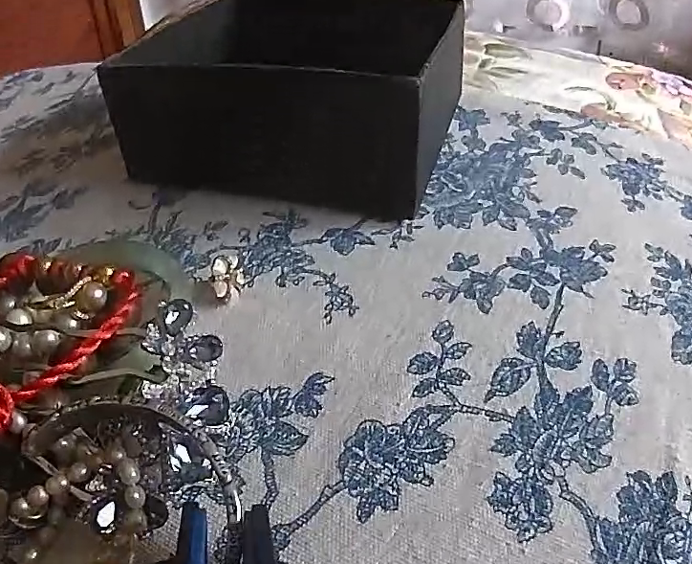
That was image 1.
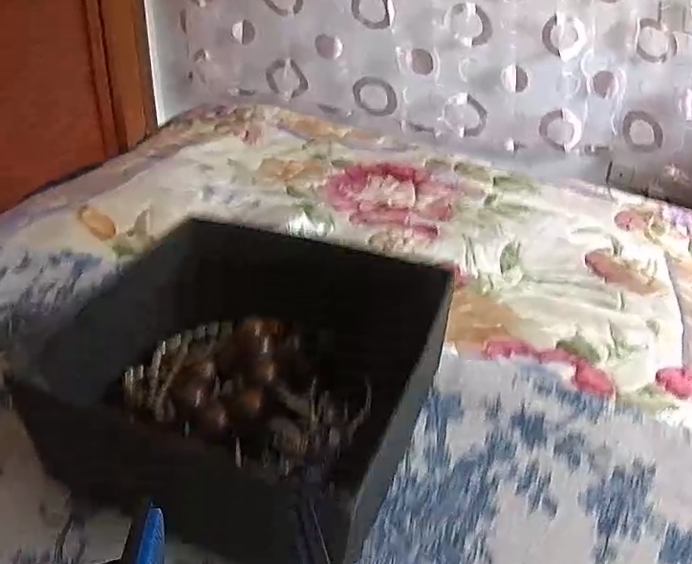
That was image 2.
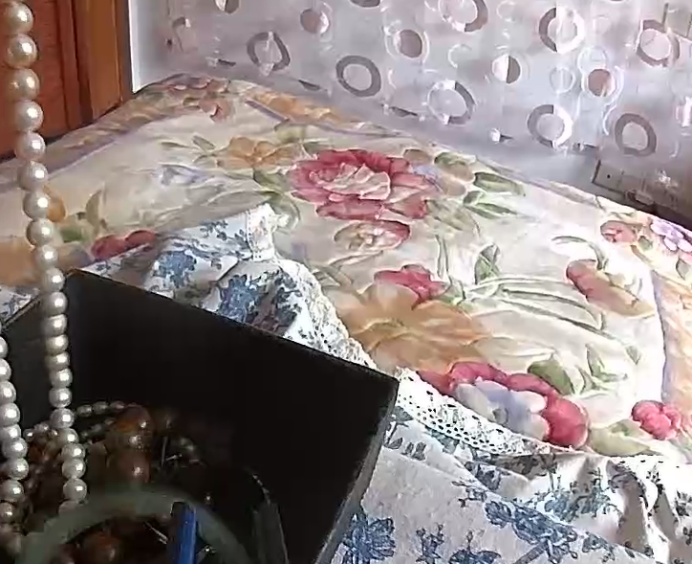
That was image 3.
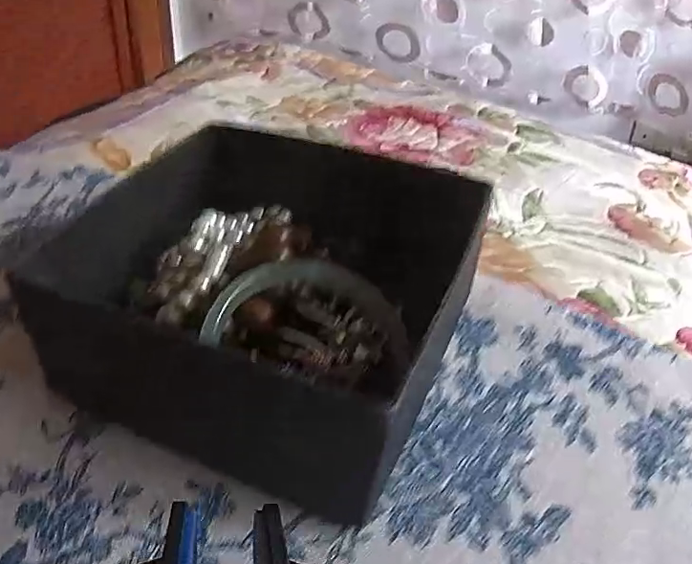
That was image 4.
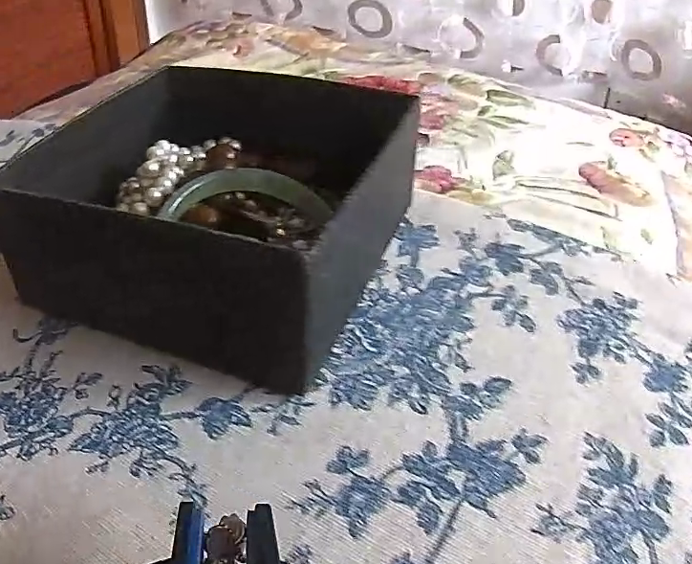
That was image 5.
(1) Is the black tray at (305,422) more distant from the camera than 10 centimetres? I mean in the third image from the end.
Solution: Yes.
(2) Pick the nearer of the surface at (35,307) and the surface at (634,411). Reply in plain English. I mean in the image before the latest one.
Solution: From the camera's viewpoint, the closer of the surface at (35,307) and the surface at (634,411) is the surface at (35,307).
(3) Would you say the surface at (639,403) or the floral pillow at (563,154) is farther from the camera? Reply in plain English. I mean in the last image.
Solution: In terms of distance to the camera, between the surface at (639,403) and the floral pillow at (563,154) the larger belongs to the floral pillow at (563,154).
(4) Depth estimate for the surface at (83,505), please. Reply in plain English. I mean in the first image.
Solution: In camera coordinates, the surface at (83,505) has a depth of 11.7 centimetres.
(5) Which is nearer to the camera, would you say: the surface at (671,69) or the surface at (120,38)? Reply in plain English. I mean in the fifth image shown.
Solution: Depth-wise, of the surface at (671,69) and the surface at (120,38), the nearer is the surface at (120,38).
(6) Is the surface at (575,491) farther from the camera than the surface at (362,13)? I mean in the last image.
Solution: No.
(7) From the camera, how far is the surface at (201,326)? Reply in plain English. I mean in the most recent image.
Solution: The estimated depth of the surface at (201,326) from the camera is 17.7 centimetres.
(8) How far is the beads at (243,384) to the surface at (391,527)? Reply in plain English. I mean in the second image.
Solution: The vector from the beads at (243,384) to the surface at (391,527) has a length of 7.7 centimetres.
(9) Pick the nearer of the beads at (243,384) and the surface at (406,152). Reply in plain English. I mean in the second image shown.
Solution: Checking the beads at (243,384) against the surface at (406,152), the one with less depth is the beads at (243,384).
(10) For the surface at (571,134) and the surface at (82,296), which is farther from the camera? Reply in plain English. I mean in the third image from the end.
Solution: Looking at the surface at (571,134) and the surface at (82,296), the one further back is the surface at (571,134).
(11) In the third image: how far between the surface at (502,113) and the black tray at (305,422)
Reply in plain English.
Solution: From the surface at (502,113) to the black tray at (305,422) it is 185.2 centimetres.
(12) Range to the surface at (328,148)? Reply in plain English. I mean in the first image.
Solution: Seen from the camera, the surface at (328,148) lies at a depth of 20.5 centimetres.
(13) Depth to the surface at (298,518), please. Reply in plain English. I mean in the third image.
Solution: The z-distance from the camera to the surface at (298,518) is 17.9 centimetres.
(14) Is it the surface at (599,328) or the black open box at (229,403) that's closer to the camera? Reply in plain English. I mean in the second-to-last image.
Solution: Depth-wise, of the surface at (599,328) and the black open box at (229,403), the nearer is the black open box at (229,403).
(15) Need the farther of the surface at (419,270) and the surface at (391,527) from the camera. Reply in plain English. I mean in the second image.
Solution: Measured from the camera, the farther of the surface at (419,270) and the surface at (391,527) is the surface at (419,270).
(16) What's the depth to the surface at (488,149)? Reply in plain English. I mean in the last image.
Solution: The surface at (488,149) sits 99.0 centimetres from the camera.
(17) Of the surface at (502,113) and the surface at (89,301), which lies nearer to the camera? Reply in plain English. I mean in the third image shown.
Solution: In the comparison between the surface at (502,113) and the surface at (89,301), the closer to the camera is the surface at (89,301).
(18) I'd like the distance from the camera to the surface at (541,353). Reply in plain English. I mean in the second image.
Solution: The photo places the surface at (541,353) at a depth of 72.8 centimetres.
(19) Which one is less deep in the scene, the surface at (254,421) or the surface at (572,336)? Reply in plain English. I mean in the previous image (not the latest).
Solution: Between the surface at (254,421) and the surface at (572,336), the one that comes first in depth is the surface at (254,421).
